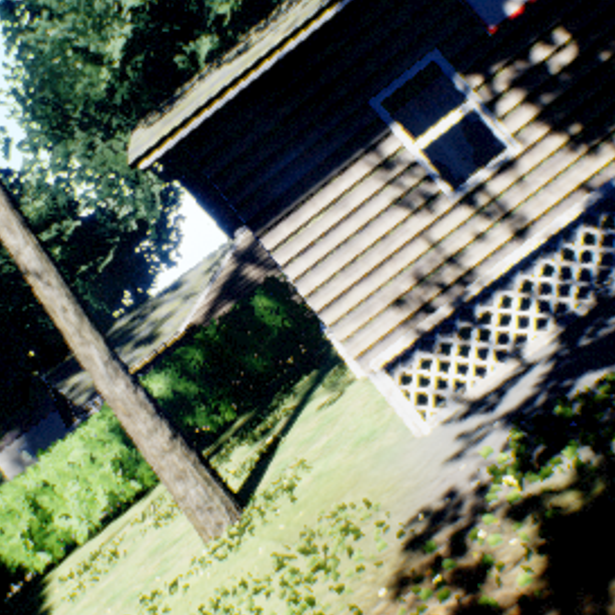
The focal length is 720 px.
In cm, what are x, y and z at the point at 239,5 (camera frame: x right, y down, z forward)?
(-272, -1190, 2747)

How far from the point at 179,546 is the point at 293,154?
7.54 meters

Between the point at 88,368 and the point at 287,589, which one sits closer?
the point at 287,589

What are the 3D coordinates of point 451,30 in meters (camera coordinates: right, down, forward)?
(1.70, -3.38, 8.85)

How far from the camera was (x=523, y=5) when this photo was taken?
850 centimetres

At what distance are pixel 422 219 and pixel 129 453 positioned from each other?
15.7 meters

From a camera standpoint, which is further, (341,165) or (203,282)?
(203,282)

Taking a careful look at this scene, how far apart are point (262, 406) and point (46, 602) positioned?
816 cm

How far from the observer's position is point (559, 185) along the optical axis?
8948 millimetres

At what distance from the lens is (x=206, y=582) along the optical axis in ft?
31.8

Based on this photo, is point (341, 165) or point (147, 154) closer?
point (147, 154)

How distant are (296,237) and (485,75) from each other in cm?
298

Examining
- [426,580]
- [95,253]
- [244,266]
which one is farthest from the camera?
[95,253]

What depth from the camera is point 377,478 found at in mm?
8763

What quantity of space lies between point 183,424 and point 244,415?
211 centimetres

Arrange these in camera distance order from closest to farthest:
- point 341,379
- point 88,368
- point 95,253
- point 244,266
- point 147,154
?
point 147,154
point 88,368
point 341,379
point 244,266
point 95,253

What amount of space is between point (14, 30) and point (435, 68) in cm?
3166

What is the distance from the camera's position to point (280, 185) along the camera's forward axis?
8.85 metres

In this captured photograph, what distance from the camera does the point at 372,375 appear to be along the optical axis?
9069 millimetres

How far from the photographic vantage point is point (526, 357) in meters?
9.08

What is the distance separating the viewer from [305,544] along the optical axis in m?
8.33

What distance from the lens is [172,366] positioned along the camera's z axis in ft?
74.4

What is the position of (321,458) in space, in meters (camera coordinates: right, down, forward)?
(0.14, 2.30, 11.47)
